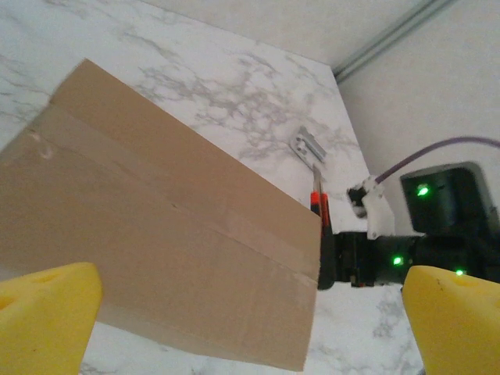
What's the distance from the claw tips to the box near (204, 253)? About 113 millimetres straight-line.
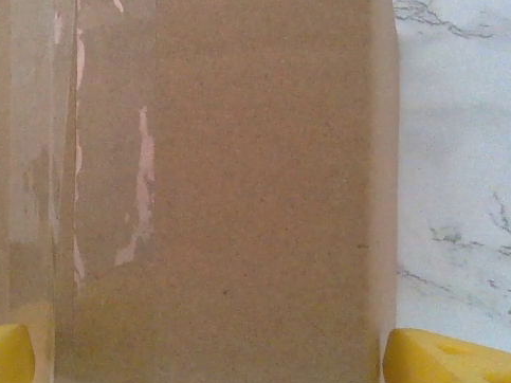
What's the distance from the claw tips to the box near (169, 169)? About 41 millimetres straight-line.
